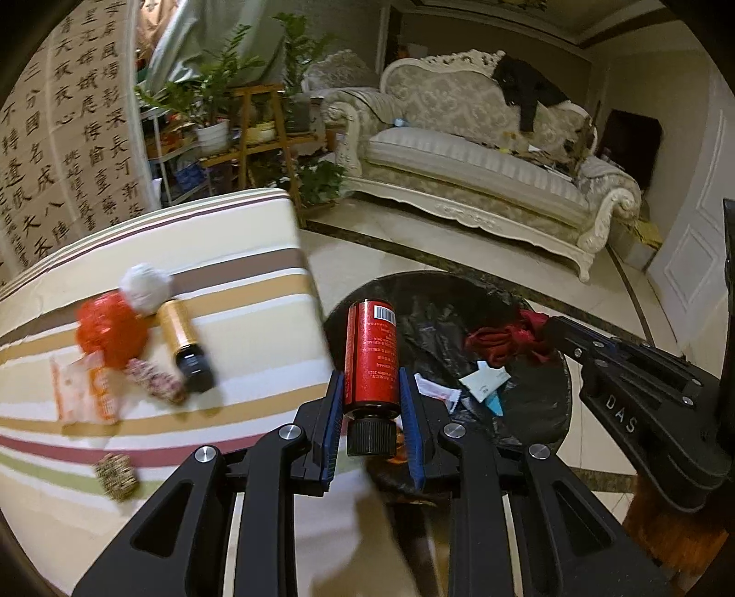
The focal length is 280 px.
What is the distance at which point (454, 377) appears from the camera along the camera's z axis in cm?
30.1

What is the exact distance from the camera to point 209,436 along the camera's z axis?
0.407ft

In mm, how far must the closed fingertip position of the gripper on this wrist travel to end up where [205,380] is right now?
96

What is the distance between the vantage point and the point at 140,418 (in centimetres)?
12.1

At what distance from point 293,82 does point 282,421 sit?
4.488ft

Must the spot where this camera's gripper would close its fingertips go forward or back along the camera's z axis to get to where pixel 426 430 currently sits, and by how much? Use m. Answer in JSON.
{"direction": "back", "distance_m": 0.050}

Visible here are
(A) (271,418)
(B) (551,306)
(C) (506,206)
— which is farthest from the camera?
(C) (506,206)

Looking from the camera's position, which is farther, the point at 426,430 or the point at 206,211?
the point at 206,211

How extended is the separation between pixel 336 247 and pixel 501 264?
84.7 cm

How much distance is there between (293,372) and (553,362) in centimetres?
27.5

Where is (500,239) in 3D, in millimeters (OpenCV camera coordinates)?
(767, -416, 1511)

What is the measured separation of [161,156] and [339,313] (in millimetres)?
1252

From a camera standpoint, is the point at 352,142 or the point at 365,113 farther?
the point at 352,142

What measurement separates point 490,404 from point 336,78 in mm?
3346

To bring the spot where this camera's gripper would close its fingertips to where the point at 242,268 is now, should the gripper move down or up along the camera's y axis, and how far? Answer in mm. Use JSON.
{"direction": "up", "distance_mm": 69}

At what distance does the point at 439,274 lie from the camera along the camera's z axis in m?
0.349

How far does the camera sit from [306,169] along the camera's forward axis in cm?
132.3

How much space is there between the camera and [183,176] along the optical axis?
41.62 inches

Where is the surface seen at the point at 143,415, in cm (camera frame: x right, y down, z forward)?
(-14.1, 6.6, 12.3)

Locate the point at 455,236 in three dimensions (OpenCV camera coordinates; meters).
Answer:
(0.471, -0.405, 1.480)

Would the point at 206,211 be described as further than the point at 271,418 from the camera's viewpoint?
Yes

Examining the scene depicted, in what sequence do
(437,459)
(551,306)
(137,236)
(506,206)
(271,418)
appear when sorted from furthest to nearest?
(506,206), (551,306), (137,236), (271,418), (437,459)

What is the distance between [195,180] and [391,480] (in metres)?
1.534

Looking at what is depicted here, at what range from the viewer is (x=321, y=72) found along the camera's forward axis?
212.5cm

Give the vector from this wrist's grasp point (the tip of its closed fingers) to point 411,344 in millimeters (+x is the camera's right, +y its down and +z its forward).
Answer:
(50, 8, 208)

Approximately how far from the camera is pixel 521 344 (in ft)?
0.538

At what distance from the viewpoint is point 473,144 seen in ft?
4.143
